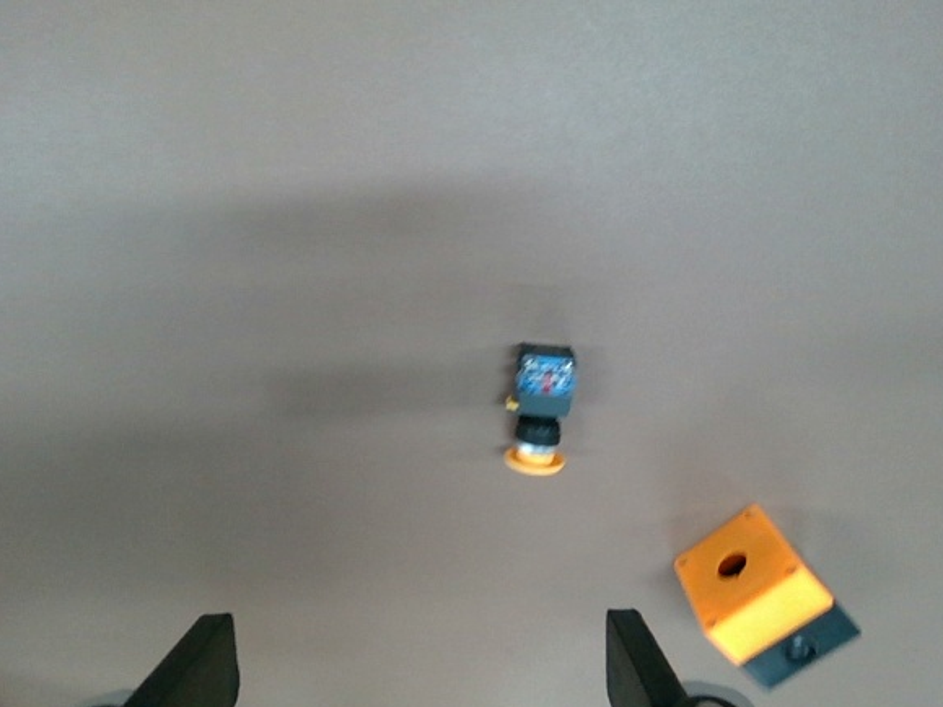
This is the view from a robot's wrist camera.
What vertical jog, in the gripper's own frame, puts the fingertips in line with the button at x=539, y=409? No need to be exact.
24 mm up.
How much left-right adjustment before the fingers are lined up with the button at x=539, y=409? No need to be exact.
60 mm to the right.
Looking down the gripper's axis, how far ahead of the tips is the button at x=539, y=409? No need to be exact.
Roughly 227 mm.
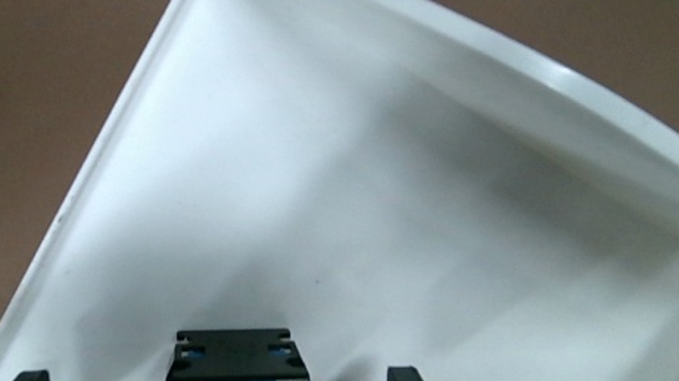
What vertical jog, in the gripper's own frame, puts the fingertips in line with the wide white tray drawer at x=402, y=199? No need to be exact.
51 mm up.
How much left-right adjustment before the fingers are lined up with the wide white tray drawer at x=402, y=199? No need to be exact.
52 mm to the right.
